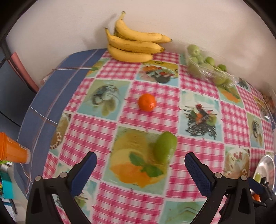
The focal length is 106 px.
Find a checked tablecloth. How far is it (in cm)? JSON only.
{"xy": [151, 203], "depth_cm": 14.8}
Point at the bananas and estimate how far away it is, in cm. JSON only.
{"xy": [134, 47], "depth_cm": 26.5}
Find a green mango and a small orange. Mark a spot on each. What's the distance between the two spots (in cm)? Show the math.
Green mango: at (165, 147), depth ≈ 16.2 cm
Small orange: at (147, 102), depth ≈ 20.3 cm
Offset across the image ≈ 8.3 cm
Depth offset = 20.3 - 16.2 = 4.1 cm
Straight-line distance = sqrt(offset across the image^2 + depth offset^2) = sqrt(8.3^2 + 4.1^2) = 9.3 cm
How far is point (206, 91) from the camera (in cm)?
24.3
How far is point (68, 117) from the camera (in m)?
0.231
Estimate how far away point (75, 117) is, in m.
0.230
